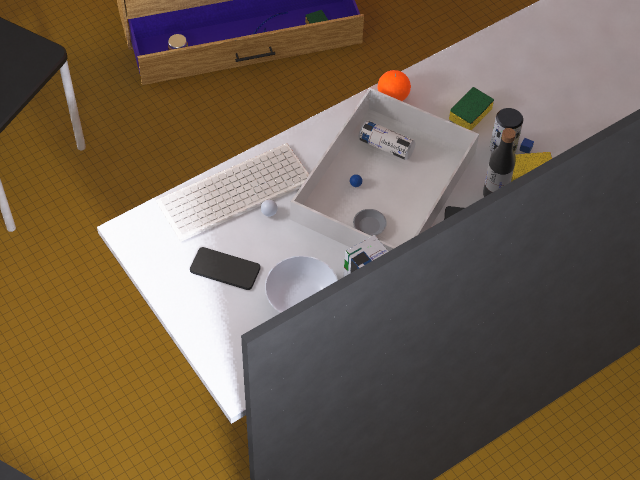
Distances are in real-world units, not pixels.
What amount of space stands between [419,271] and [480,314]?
1.369ft

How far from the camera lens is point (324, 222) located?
9.539ft

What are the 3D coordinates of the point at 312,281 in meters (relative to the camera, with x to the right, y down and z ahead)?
(-0.017, 0.095, 2.872)

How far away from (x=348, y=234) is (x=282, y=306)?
0.232 m

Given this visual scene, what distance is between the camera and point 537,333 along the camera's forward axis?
3.135 m

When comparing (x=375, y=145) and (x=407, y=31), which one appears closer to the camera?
(x=375, y=145)

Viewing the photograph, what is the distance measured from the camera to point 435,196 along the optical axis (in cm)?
301.7

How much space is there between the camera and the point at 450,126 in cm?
305.9

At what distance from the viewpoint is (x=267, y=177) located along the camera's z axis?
3021mm

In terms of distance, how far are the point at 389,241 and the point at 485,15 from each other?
1853 mm

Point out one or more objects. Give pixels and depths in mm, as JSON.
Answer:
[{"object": "can", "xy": [387, 140], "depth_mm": 3049}, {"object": "bottle", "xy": [501, 163], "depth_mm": 2892}]

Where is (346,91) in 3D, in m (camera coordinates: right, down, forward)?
(0.092, -0.514, 4.329)

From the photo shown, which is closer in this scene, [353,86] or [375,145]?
[375,145]

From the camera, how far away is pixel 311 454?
9.233 feet

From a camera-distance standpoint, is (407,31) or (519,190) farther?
(407,31)

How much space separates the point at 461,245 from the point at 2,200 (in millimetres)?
1864

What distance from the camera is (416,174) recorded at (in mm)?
3053

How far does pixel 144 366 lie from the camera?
371.6 cm
